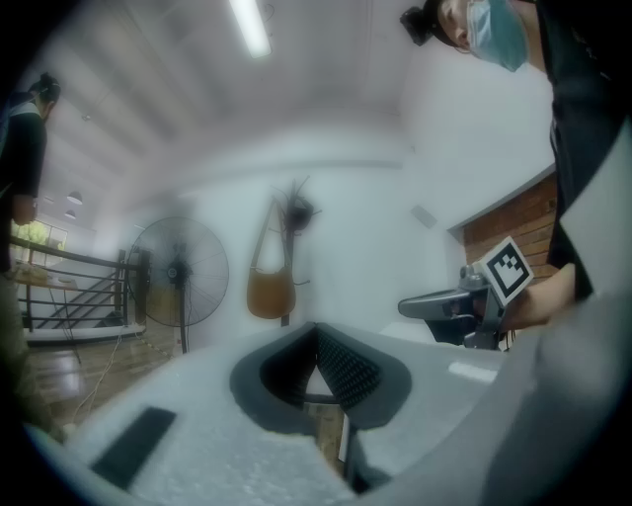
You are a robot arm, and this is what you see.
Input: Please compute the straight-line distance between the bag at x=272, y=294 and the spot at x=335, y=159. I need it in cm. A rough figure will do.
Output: 133
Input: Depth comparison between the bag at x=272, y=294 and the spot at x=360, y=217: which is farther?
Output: spot at x=360, y=217
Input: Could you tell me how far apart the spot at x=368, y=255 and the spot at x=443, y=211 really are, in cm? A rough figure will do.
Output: 72
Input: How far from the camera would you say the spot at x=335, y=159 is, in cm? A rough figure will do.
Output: 132
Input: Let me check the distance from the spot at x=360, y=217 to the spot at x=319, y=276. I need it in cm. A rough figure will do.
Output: 60
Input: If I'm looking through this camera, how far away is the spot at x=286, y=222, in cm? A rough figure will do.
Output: 85
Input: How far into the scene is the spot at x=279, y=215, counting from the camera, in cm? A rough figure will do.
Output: 79
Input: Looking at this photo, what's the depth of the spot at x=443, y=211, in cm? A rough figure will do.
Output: 96
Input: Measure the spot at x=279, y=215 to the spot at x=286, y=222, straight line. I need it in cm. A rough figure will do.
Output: 7
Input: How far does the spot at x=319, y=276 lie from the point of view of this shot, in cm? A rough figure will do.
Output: 116
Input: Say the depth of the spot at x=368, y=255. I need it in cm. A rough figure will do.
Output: 115
